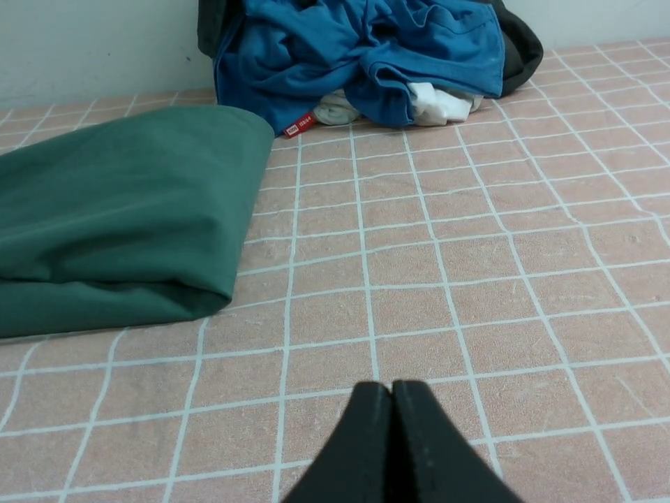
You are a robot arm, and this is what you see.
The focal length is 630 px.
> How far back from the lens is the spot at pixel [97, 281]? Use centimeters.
39.6
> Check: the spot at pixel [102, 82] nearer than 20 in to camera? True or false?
false
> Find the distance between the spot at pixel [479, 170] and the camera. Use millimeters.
508
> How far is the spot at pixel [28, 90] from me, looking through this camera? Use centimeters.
76.0
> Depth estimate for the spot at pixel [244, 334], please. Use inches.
14.6
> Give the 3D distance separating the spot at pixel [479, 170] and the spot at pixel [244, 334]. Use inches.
9.7
